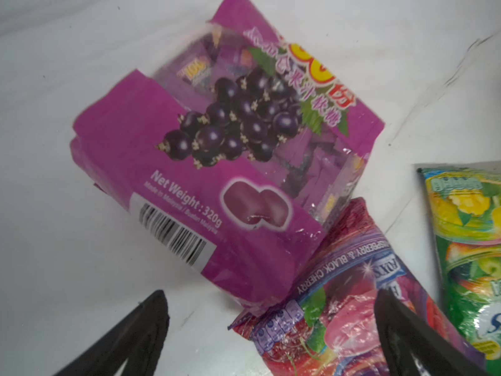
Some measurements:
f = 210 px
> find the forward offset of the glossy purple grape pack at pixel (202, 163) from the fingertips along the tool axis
It's 39 millimeters.
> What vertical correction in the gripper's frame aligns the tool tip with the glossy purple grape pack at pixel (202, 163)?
Go 48 millimeters up.
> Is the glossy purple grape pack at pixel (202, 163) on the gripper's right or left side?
The answer is left.
